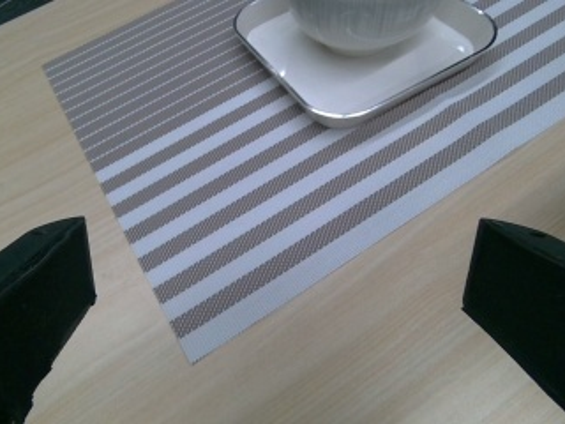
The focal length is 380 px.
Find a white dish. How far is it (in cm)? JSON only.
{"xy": [346, 87], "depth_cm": 27.6}
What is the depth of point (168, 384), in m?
0.194
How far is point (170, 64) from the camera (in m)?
0.319
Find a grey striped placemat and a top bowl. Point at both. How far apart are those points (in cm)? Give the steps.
Grey striped placemat: pixel (255, 195), depth: about 24.3 cm
Top bowl: pixel (357, 27), depth: about 23.8 cm
Offset in the image plane: about 12.3 cm
Depth offset = 24.3 - 23.8 = 0.5 cm
Total distance = sqrt(offset in the image plane^2 + depth offset^2) = sqrt(12.3^2 + 0.5^2) = 12.3 cm
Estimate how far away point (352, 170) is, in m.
0.242
